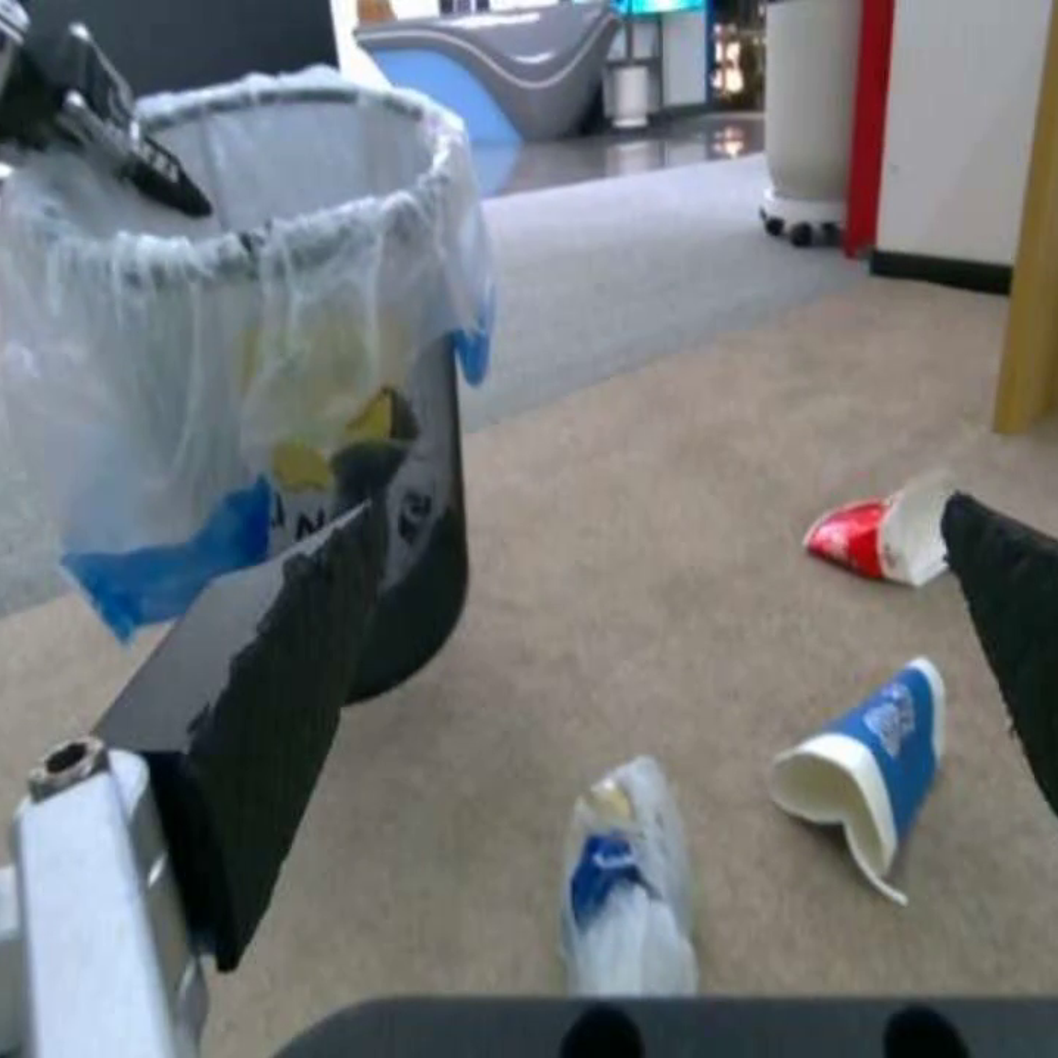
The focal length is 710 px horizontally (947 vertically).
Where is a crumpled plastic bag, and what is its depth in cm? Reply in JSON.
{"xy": [632, 883], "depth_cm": 36.8}
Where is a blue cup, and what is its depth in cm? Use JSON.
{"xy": [868, 752], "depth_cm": 42.6}
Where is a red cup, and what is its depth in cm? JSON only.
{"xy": [874, 534], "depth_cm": 66.9}
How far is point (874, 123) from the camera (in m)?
1.71
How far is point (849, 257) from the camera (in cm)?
181.0
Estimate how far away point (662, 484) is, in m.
0.87
